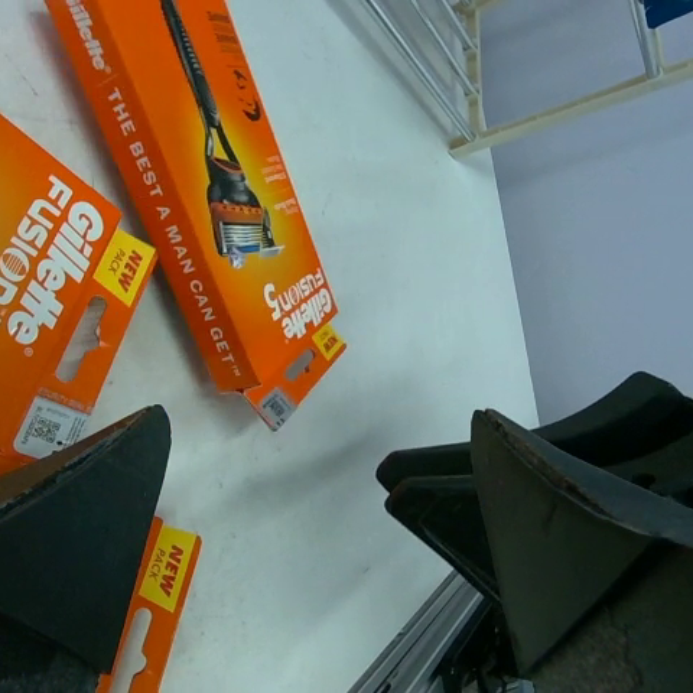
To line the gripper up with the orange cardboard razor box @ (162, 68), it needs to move 7.3 centimetres left.
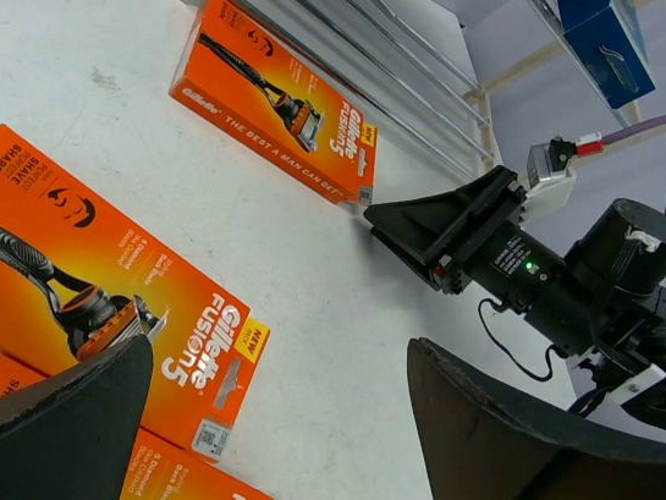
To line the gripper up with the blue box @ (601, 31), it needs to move 23.6 centimetres right.
